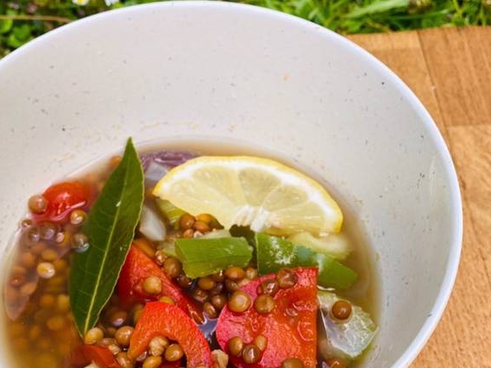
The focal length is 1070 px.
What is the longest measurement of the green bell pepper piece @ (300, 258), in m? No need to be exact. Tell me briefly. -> around 0.03 m
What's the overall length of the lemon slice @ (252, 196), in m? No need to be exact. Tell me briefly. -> 0.06 m.
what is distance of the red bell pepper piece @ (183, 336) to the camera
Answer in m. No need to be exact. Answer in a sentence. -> The red bell pepper piece @ (183, 336) sits about 0.29 m away.
